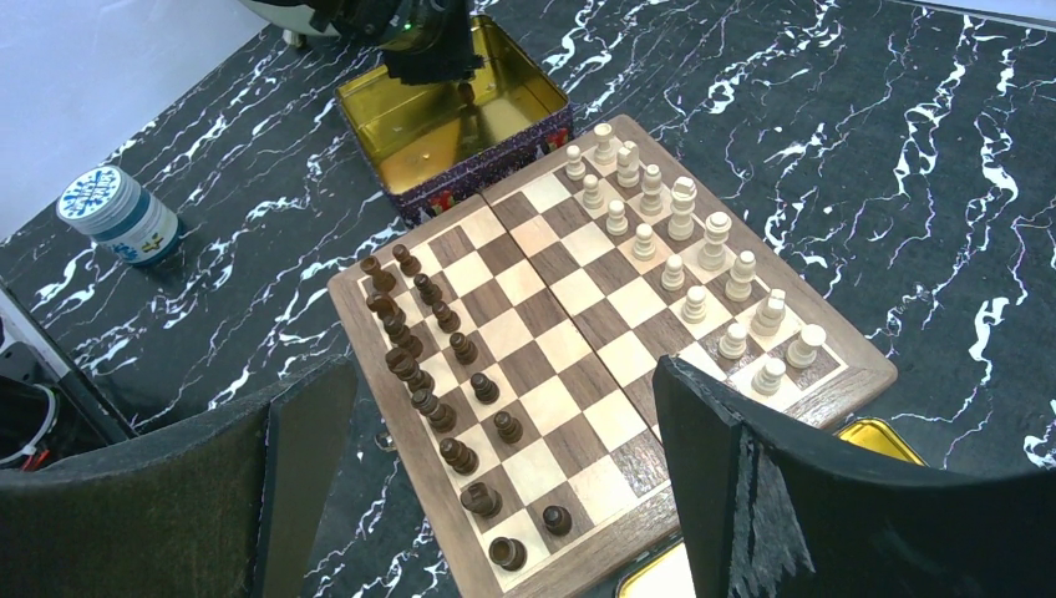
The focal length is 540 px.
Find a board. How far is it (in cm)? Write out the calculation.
Pixel: (584, 466)
Edge pixels: (399, 451), (600, 361)
Span in the image = √((600 - 399)² + (451 - 361)²) = 220 px
True span ≈ 14.3 cm
Distance = focal length × true span / span in the image = 540 × 14.3 / 220 = 35.1 cm
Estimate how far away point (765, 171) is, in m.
0.434
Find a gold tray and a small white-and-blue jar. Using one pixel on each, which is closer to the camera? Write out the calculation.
Gold tray: pixel (424, 125), depth ≈ 52.6 cm
Small white-and-blue jar: pixel (111, 211), depth ≈ 46.7 cm
Comparison: 46.7 < 52.6
Answer: small white-and-blue jar
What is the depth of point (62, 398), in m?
0.445
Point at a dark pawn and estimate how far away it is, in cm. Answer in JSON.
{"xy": [456, 454], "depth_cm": 30.7}
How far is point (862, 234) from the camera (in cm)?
39.0
